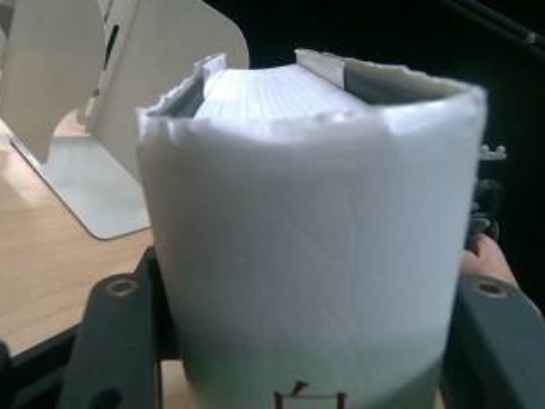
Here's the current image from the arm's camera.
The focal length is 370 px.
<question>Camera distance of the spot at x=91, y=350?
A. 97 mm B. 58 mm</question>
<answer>B. 58 mm</answer>
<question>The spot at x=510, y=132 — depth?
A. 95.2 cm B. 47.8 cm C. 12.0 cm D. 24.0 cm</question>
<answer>A. 95.2 cm</answer>
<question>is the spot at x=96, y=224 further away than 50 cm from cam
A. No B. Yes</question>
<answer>A. No</answer>
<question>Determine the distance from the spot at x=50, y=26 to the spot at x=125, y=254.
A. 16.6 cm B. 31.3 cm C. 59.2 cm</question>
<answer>A. 16.6 cm</answer>
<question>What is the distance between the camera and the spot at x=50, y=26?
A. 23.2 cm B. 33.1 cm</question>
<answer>A. 23.2 cm</answer>
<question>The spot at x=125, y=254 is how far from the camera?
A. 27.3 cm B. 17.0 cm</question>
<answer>A. 27.3 cm</answer>
